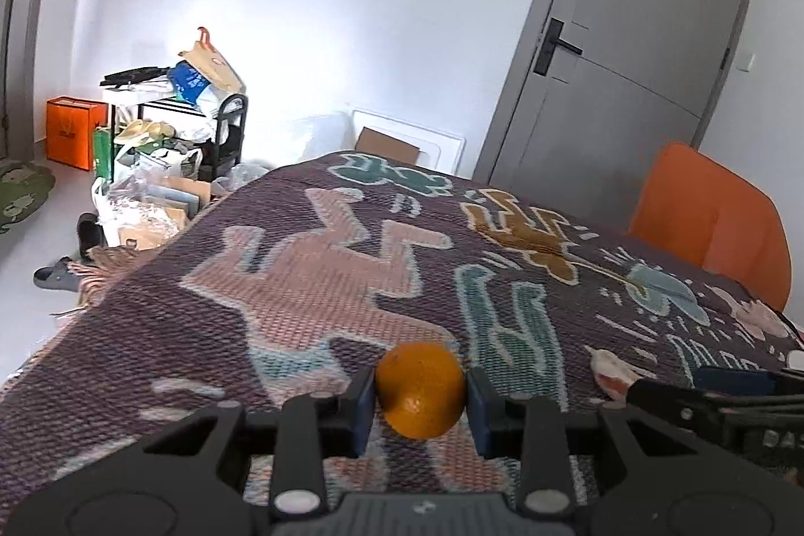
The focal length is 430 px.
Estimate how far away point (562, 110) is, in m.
1.511
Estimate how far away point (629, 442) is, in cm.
7.4
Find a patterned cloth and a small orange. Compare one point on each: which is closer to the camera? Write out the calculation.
Patterned cloth: pixel (337, 258), depth ≈ 27.5 cm
Small orange: pixel (420, 380), depth ≈ 12.8 cm
Compare the depths: 12.8 < 27.5
Closer: small orange
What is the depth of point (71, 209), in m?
1.319
